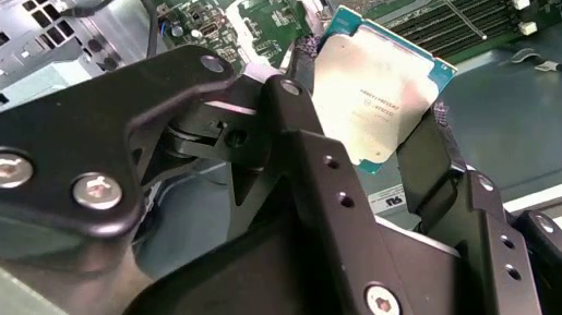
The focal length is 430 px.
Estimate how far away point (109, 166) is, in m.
0.067
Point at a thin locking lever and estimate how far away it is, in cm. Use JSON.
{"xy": [461, 14], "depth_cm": 29.7}
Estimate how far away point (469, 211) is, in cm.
10.7
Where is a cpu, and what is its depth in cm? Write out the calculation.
Position in the image: (375, 93)
Opposite edges: (315, 64), (417, 123)
Apparent span = √((417 - 315)² + (123 - 64)²) = 118 px
True span ≈ 4.2 cm
Distance = focal length · true span / apparent span = 430 · 4.2 / 118 = 15.3 cm
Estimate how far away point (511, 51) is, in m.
0.308
